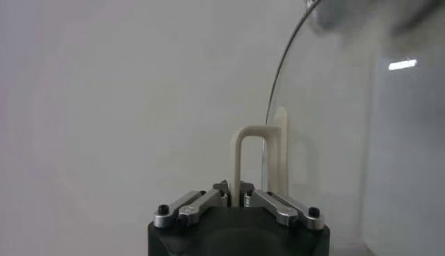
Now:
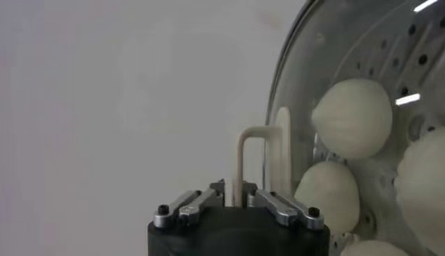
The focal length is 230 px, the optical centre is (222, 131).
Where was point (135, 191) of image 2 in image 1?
[197, 32]
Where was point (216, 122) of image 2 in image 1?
out of view
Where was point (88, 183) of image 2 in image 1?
[159, 26]
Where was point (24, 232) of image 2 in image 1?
[117, 63]
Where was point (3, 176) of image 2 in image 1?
[97, 21]
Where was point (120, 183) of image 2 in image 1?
[184, 25]
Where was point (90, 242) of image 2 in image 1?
[164, 71]
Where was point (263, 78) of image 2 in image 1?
out of view
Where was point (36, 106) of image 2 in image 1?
out of view
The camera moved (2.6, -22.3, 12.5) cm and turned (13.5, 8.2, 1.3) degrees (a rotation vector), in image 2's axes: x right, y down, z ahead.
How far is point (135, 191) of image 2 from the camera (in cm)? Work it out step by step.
In image 1: (197, 32)
Lens distortion: small
With the camera's turn undone = (197, 32) rotated by (-13.5, -8.2, -1.3) degrees = (164, 91)
Shift in y = 91 - 191 = -100 px
Pixels from centre = 91 - 131 = -40 px
Depth = (focal length × move down - pixels from centre × move ahead) / shift = (230 × (-22.3) - (-40) × 12.5) / (-100) = (-5129 - (-500)) / (-100) = -4629 / (-100) = 46.3 cm
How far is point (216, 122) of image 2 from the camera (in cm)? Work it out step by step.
In image 1: out of view, so can't triangulate
Depth by eye ≈ 49.4 cm
